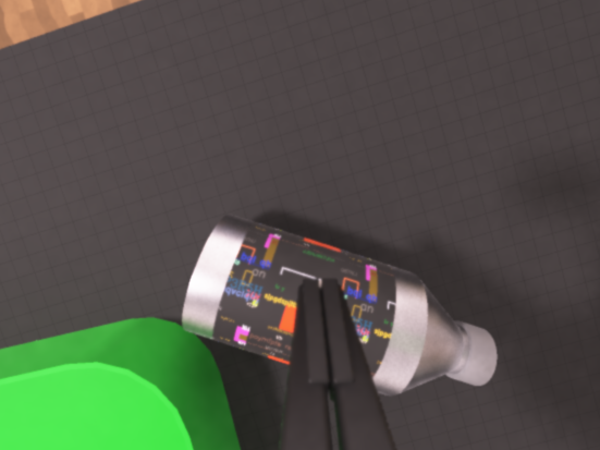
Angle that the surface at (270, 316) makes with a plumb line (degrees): 89 deg
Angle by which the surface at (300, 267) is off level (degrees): 43 deg
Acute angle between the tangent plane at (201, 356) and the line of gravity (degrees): 0 deg
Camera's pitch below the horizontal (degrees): 85 deg
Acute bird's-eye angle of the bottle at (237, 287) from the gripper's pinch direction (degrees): 17 deg
